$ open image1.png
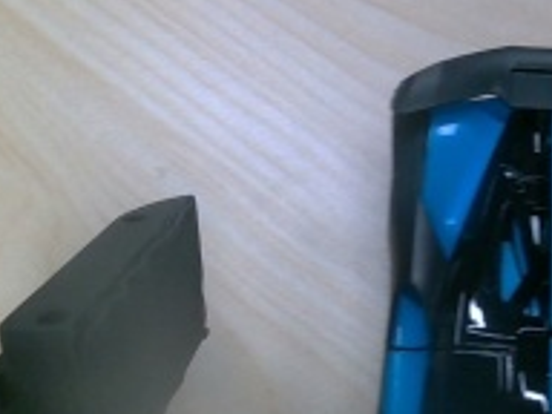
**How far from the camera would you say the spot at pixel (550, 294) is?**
4.5 inches.

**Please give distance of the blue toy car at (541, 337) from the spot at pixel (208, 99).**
roughly 4.3 inches

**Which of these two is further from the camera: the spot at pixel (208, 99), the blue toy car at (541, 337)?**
My answer is the spot at pixel (208, 99).

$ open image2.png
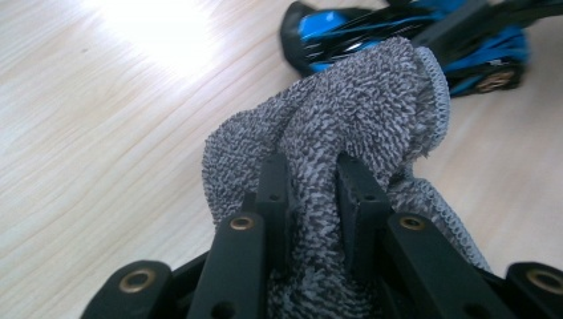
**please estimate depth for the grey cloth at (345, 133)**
3.4 inches, roughly.

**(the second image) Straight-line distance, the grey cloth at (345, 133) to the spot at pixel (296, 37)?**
Roughly 3.8 inches.

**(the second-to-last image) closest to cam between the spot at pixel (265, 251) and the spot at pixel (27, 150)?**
The spot at pixel (265, 251), by the look of it.

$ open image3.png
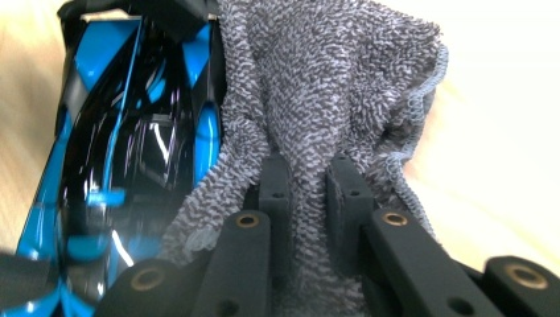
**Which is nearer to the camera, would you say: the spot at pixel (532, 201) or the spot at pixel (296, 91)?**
The closer one is the spot at pixel (296, 91).

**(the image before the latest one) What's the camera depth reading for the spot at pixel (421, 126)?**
3.4 inches from the camera.

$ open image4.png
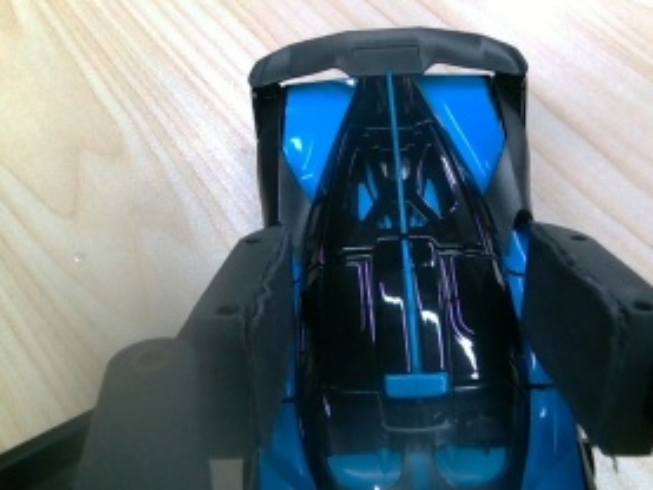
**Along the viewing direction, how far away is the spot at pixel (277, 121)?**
The depth is 4.3 inches.

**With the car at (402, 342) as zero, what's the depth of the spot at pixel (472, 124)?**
I'd say 0.8 inches.

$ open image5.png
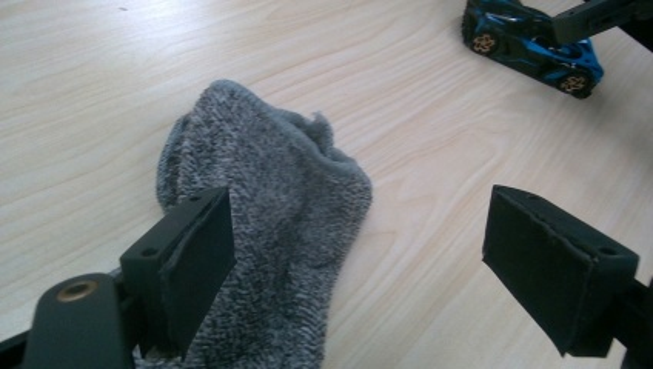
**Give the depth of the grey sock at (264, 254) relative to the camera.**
It's roughly 5.3 inches from the lens.

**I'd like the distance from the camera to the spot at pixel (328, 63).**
The camera is 9.8 inches from the spot at pixel (328, 63).

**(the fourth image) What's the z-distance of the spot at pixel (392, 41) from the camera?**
It's about 4.4 inches away.

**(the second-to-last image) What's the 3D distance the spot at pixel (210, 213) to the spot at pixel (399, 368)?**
About 3.4 inches apart.

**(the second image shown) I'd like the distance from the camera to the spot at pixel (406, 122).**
I'd estimate 3.3 inches.

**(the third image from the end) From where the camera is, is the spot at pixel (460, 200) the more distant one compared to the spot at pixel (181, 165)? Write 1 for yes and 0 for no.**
1

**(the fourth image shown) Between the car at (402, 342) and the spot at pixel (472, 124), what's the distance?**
Just about 1.9 inches.

